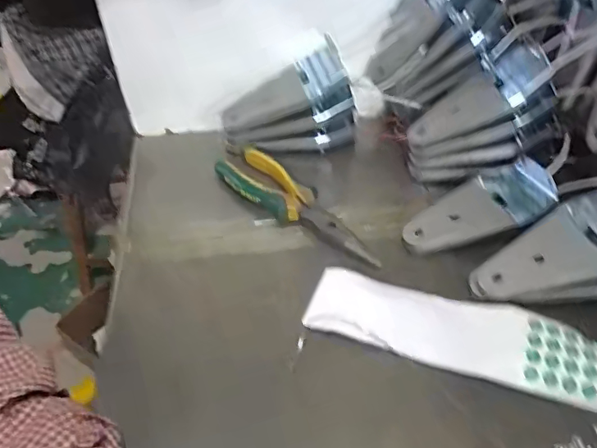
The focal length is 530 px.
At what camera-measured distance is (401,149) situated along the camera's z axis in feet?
1.858

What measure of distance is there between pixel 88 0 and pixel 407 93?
1.998 ft

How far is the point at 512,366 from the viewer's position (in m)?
0.363

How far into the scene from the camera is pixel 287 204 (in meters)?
0.486

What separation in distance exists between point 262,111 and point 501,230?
0.259 metres

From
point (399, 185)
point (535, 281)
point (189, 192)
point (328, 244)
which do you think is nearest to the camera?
point (535, 281)

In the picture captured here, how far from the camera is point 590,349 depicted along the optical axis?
1.199ft

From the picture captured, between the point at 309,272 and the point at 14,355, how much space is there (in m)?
0.213

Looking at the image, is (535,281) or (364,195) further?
(364,195)

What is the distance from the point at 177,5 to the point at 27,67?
587mm

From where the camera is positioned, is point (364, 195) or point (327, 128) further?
point (364, 195)

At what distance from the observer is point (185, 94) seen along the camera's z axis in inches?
28.09

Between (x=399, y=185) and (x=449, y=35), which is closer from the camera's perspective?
(x=449, y=35)

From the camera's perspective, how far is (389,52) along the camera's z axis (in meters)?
0.509

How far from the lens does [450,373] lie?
1.209ft

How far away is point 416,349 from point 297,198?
17.8 centimetres

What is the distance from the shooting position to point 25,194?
1752 mm

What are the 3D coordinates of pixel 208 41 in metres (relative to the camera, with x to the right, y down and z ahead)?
(-0.107, -0.219, 0.644)

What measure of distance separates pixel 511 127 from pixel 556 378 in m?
0.233

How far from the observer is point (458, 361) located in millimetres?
370

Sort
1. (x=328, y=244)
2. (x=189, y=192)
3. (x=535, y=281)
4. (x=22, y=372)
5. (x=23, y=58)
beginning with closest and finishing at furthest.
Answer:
(x=22, y=372)
(x=535, y=281)
(x=328, y=244)
(x=189, y=192)
(x=23, y=58)

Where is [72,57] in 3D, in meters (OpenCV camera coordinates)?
(-0.430, -0.317, 1.044)

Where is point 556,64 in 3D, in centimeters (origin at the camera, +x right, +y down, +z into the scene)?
(22.5, -13.9, 44.5)
